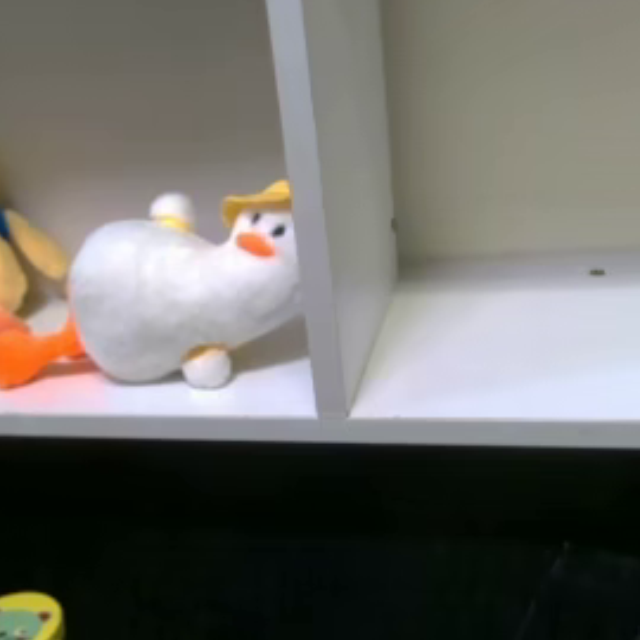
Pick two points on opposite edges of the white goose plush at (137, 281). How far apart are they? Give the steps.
Physical size ≈ 7.6 cm
Endpoints: (130, 221), (149, 381)
Size in the image = √((149 - 130)² + (381 - 221)²) = 161 px
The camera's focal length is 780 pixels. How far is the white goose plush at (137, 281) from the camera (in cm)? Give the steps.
Distance = focal length × physical size / size in the image = 780 × 7.6 / 161 = 36.8 cm
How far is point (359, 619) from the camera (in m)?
0.345
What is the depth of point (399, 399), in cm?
33.1
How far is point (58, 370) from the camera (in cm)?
40.2
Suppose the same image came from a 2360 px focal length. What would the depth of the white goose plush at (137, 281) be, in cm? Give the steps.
Distance = focal length × physical size / size in the image = 2360 × 7.6 / 161 = 111.4 cm
